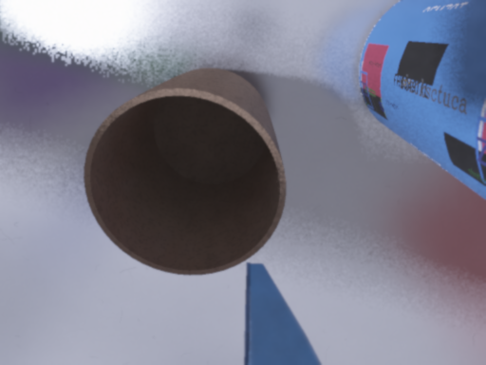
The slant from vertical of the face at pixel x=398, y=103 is 0°.
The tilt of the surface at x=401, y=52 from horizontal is 90°.
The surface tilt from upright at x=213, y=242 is 0°.
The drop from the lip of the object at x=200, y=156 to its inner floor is 7.5 centimeters.
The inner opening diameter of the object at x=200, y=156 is 6.0 centimeters.
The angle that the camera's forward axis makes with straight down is 22°.
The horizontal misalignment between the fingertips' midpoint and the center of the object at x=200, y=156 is 1.4 centimeters.
